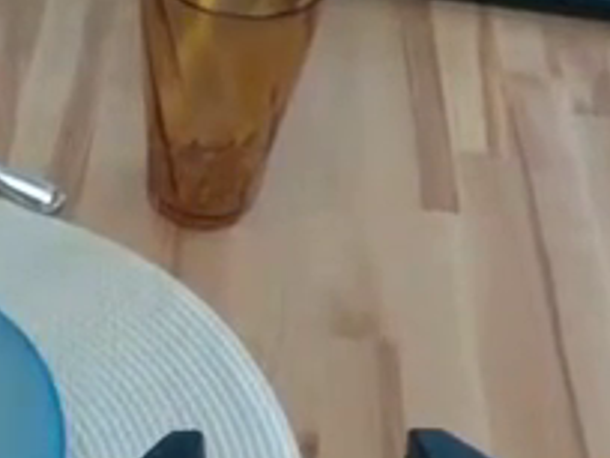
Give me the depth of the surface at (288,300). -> 20.6 inches.
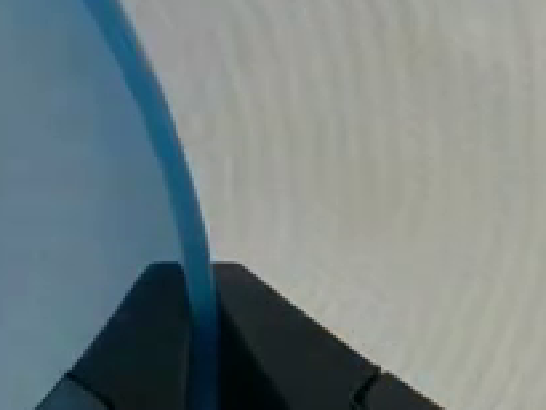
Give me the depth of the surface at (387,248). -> 8.0 inches.
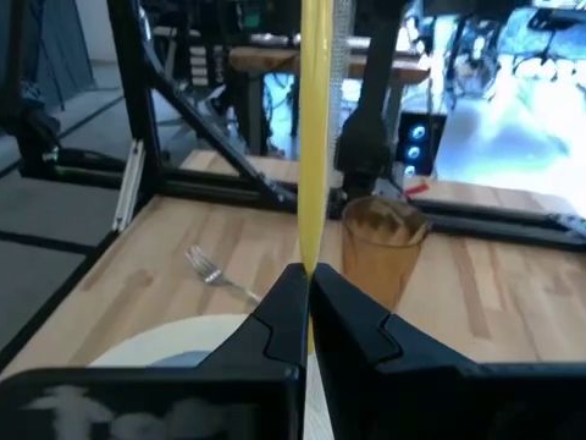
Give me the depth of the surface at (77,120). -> 115.2 inches.
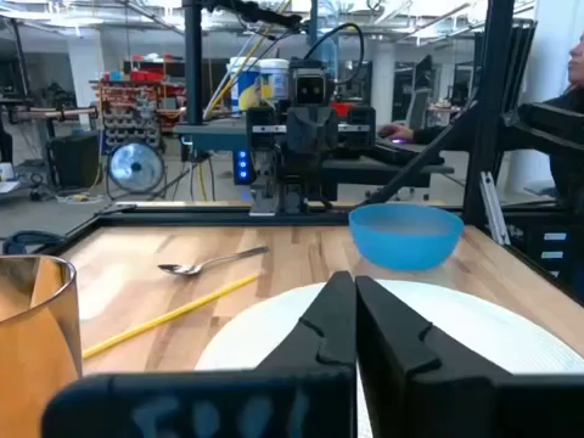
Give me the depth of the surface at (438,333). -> 2.7 inches.
